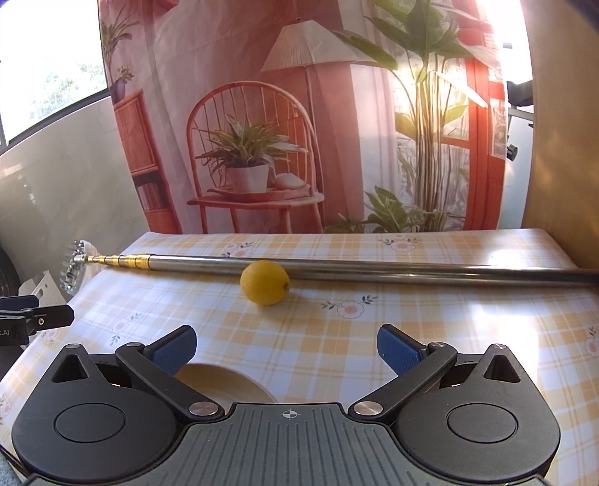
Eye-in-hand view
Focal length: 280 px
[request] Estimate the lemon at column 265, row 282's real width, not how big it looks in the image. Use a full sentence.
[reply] To grasp the lemon at column 265, row 282, the gripper must open about 6.1 centimeters.
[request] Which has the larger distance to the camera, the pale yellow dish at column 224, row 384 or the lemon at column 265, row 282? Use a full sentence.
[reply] Of the pale yellow dish at column 224, row 384 and the lemon at column 265, row 282, the more distant from the viewpoint is the lemon.
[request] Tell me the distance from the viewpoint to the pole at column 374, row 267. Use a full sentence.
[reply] The scene depth at the pole at column 374, row 267 is 33.9 centimeters.
